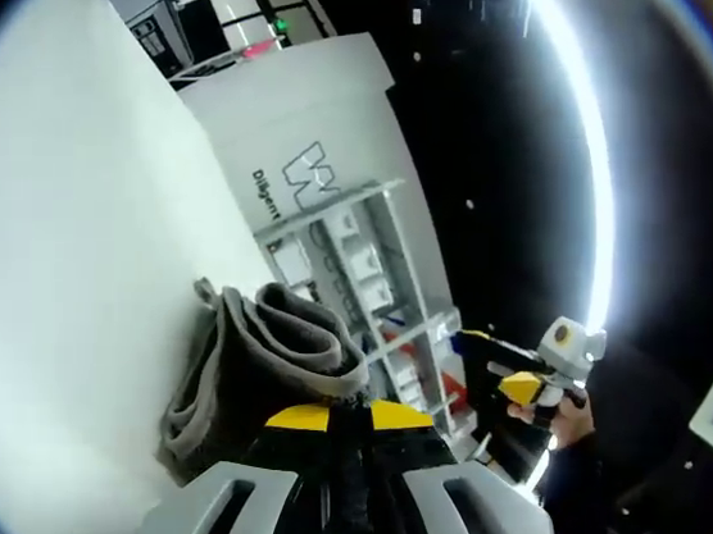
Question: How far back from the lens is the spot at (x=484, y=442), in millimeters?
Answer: 1639 mm

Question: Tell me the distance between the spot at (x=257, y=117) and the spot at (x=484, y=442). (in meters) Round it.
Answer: 3.48 m

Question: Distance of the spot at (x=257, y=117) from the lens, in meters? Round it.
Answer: 2.21 m

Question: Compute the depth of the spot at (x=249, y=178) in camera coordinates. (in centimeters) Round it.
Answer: 239 cm

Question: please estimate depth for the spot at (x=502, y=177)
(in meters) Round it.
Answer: 2.11 m

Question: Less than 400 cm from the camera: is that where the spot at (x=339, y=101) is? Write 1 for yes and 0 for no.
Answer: 1

